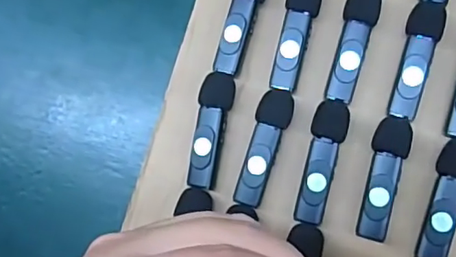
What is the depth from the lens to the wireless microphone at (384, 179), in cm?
28.3
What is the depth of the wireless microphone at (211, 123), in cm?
30.0
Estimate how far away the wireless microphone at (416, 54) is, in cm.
29.1
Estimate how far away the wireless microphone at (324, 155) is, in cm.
28.9
